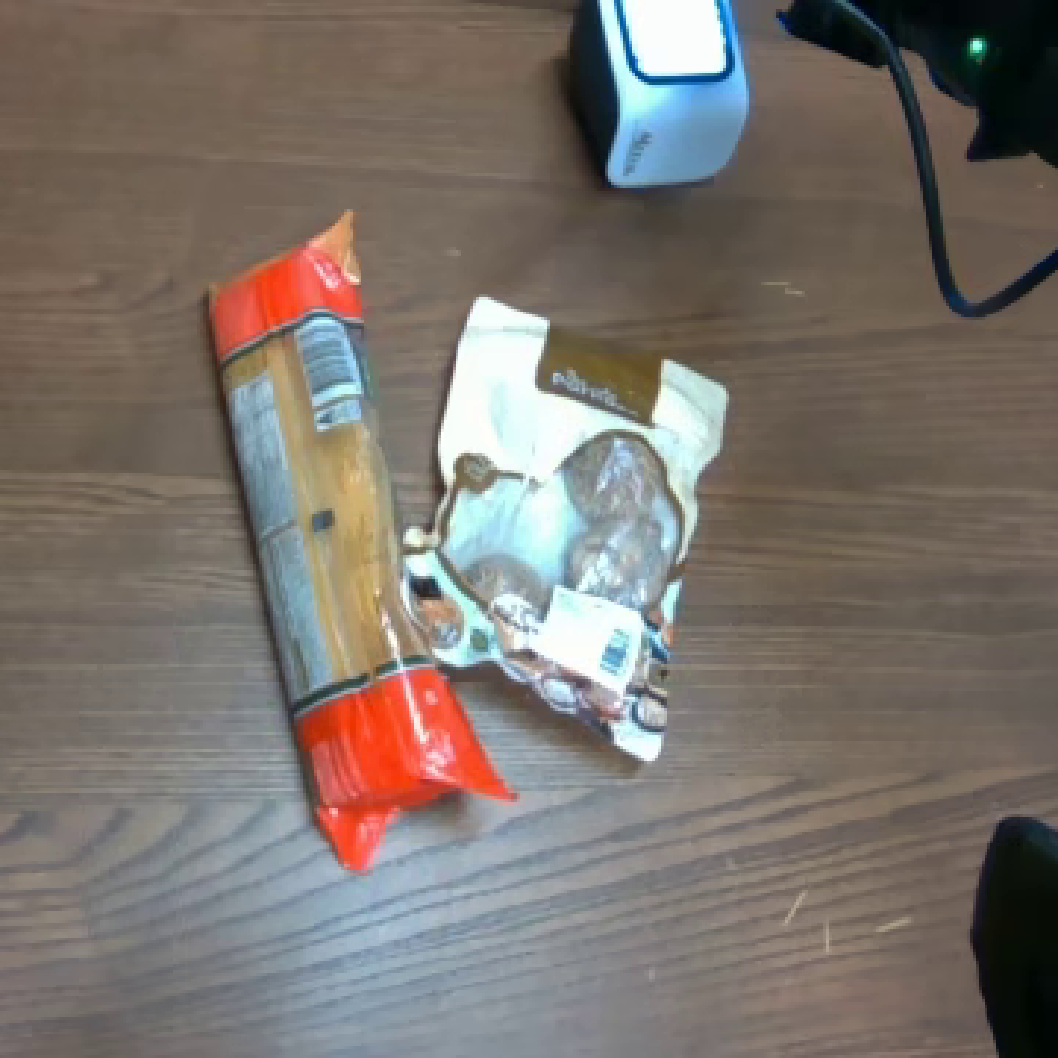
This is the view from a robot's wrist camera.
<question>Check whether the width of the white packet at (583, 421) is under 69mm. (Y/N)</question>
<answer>N.</answer>
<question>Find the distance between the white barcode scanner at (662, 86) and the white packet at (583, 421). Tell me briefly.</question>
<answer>Estimated: 222mm.</answer>
